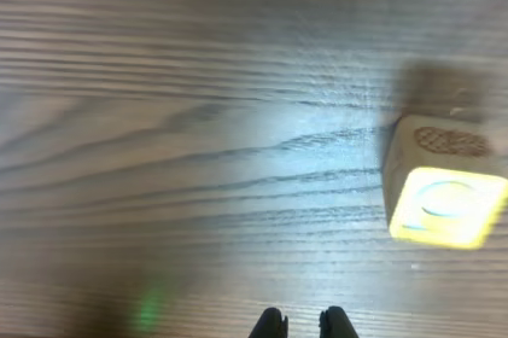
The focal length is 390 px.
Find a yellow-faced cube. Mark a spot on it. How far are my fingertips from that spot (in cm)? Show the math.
Where the fingertips would meet: pixel (293, 329), depth ≈ 9.5 cm
Yellow-faced cube: pixel (447, 190), depth ≈ 12.5 cm
Forward = object depth - fingertip depth = 12.5 - 9.5 = 3.0 cm
Right of the fingertips ≈ 4.9 cm
Down from the fingertips ≈ -3.4 cm
Total distance = √(forward² + right² + down²) = √(3.0² + 4.9² + (-3.4)²) = 6.7 cm
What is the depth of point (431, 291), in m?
0.204
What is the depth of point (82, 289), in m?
0.230
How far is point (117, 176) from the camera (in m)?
0.174
